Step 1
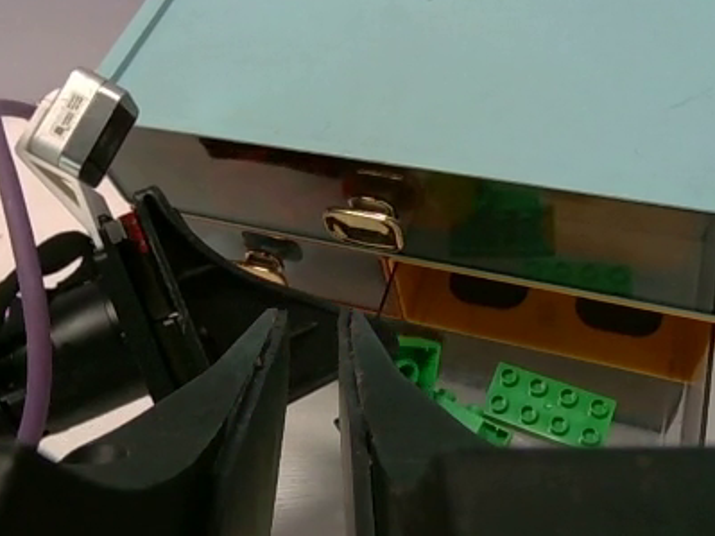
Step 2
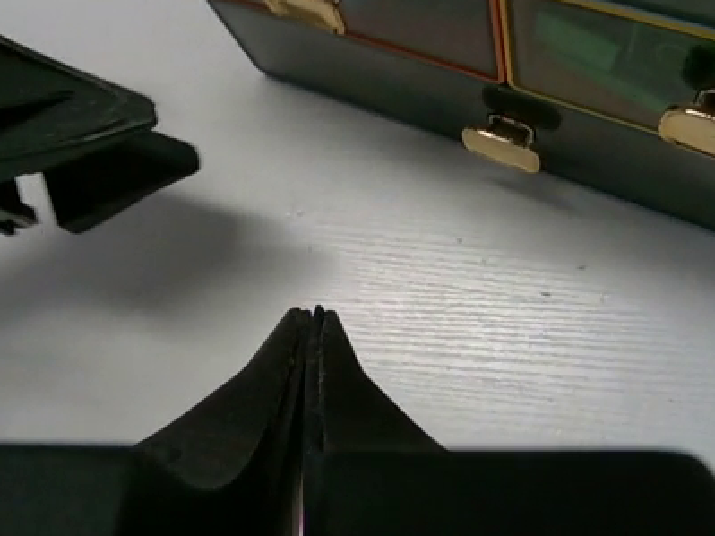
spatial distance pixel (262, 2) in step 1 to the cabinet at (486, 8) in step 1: 12.2 centimeters
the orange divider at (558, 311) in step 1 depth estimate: 41.1 centimeters
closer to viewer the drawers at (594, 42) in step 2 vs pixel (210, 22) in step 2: the drawers at (594, 42) in step 2
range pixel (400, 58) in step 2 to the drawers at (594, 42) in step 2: 10.2 centimeters
